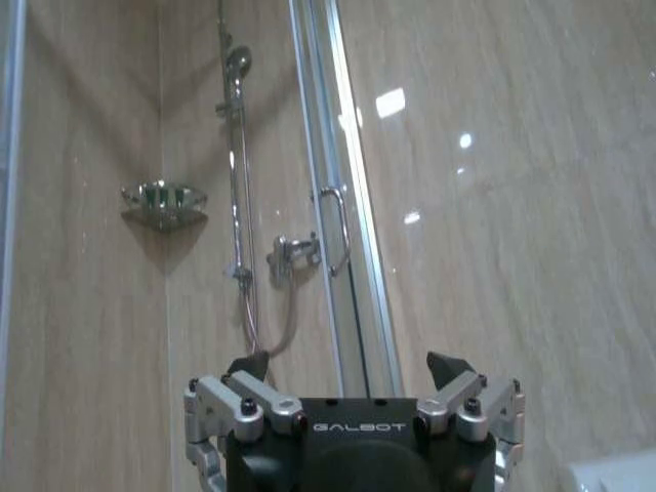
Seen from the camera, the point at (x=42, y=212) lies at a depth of 3 ft.
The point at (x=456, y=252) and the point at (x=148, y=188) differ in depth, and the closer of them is the point at (x=456, y=252).
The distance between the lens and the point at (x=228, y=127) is 4 ft.
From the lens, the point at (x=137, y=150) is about 4 ft away.
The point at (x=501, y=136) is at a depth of 4 ft.
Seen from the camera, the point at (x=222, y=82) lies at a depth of 5 ft.
